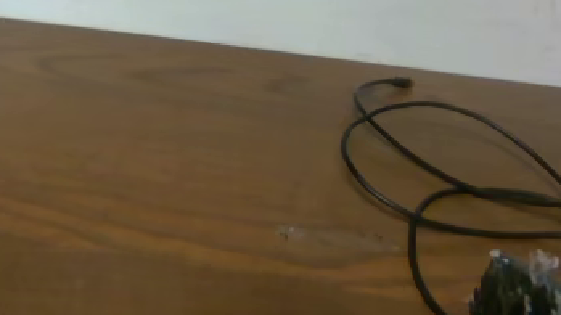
[INFO] the point at (63, 85) range from camera: 18.7 inches
[INFO] point-to-point distance the point at (526, 111)–the point at (85, 31): 19.3 inches
[INFO] nearer the camera, the point at (89, 275) or the point at (243, 139): the point at (89, 275)
[INFO] the point at (243, 139)–the point at (89, 275) distance: 7.4 inches
[INFO] farther from camera (the point at (478, 257) vs the point at (526, 111)): the point at (526, 111)
[INFO] the point at (307, 235) distance from lens: 14.2 inches
[INFO] the point at (85, 31) depth from viewpoint: 23.3 inches
